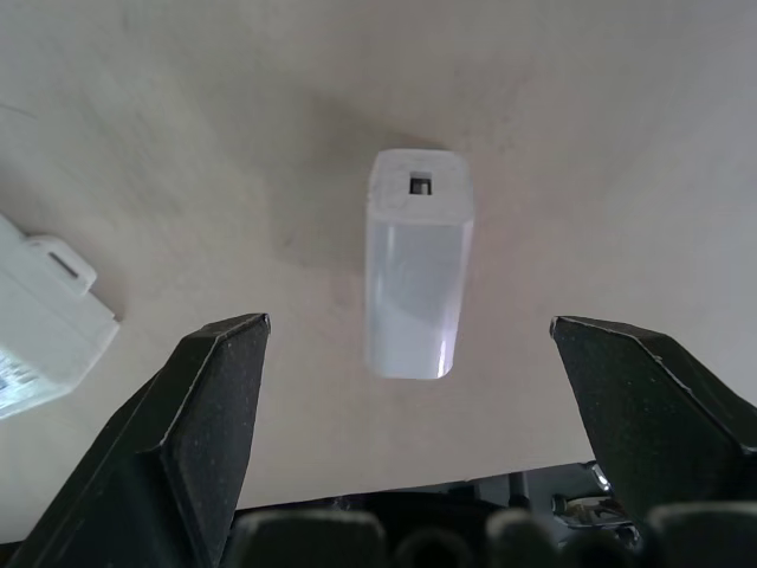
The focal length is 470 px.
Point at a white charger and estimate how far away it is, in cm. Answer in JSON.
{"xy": [416, 263], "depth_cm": 9.7}
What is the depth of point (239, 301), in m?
0.15
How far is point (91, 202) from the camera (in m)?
0.13
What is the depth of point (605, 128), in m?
0.11
